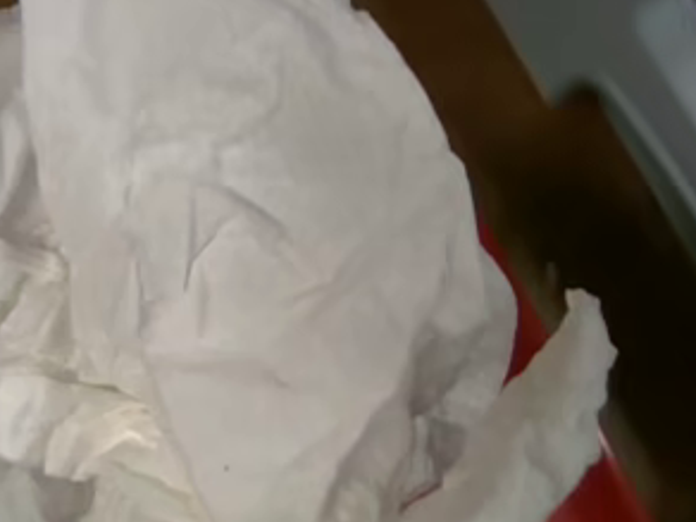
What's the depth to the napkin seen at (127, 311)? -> Roughly 7.9 cm from the viewpoint.
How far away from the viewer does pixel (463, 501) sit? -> Pixel (463, 501) sits about 8.0 cm away.
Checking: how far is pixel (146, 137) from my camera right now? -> Estimated at 8.1 cm.
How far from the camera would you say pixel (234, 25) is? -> Approximately 8.2 cm.
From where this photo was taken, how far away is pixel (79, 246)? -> It's 8.1 cm away.
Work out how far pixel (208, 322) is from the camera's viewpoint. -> 7.8 cm from the camera.
